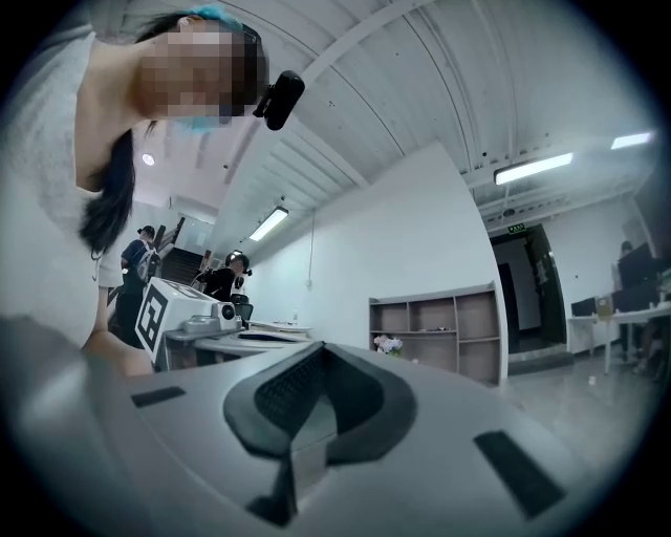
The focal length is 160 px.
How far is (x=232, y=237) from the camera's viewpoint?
11.185 ft

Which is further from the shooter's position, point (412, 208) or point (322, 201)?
point (322, 201)

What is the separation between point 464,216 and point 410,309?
0.850 m

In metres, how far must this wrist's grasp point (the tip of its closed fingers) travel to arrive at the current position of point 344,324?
1.551

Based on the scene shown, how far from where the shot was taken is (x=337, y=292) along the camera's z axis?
1746 mm

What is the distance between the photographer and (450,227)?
3.525 feet

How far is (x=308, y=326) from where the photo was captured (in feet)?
6.283

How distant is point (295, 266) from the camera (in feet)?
8.269

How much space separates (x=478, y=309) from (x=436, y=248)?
0.552 m

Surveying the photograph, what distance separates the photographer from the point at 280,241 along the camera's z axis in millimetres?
3210

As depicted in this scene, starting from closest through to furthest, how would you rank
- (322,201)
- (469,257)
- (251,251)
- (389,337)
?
(469,257), (389,337), (322,201), (251,251)

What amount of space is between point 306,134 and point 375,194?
0.995 metres

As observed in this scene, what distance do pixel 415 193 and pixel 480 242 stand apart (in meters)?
0.763

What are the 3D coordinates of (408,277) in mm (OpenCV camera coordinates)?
(611, 90, 1231)

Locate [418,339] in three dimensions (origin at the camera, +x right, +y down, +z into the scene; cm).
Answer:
(61.9, 53.3, 101.8)

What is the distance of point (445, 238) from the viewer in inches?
42.80

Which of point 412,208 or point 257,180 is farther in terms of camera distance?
point 257,180

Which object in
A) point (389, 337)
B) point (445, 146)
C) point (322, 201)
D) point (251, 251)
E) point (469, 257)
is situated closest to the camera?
point (469, 257)

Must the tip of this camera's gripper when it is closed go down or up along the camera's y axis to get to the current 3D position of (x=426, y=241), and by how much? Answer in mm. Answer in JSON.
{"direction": "up", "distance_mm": 257}

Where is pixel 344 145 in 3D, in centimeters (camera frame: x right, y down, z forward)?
(11.8, -137.4, 153.8)

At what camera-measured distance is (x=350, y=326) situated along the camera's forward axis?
4.902 ft

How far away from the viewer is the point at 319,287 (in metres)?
1.977

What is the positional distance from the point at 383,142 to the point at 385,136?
6.8cm

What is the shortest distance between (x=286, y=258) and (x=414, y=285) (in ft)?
7.325

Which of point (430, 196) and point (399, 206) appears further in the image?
point (399, 206)

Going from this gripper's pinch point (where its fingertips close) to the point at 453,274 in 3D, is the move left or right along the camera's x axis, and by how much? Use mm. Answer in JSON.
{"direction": "right", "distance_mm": 869}

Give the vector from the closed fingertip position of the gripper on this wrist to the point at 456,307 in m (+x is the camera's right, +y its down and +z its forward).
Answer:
(0.752, 0.199, 0.701)
